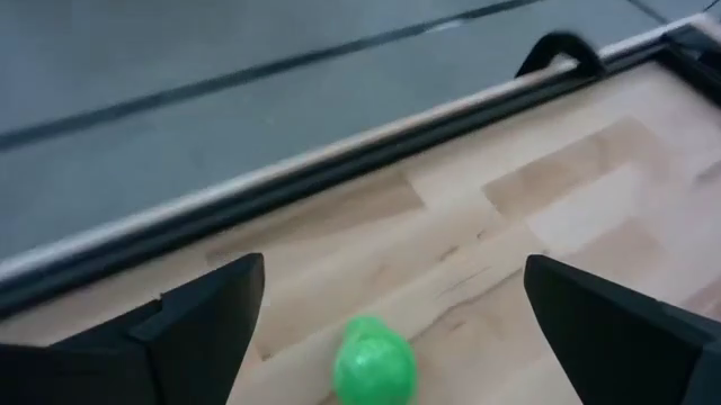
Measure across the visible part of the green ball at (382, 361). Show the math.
Physical span ≈ 4.6 cm
Endpoints: (336, 361), (415, 361)
Span in pixels = 415 - 336 = 79 px
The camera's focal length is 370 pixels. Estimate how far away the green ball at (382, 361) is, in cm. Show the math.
Distance = focal length · physical span / span in pixels = 370 · 4.6 / 79 = 21.5 cm
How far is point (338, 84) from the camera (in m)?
1.488
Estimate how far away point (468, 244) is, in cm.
29.9
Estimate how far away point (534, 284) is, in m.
0.102
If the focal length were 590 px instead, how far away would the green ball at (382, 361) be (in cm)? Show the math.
Distance = focal length · physical span / span in pixels = 590 · 4.6 / 79 = 34.4 cm
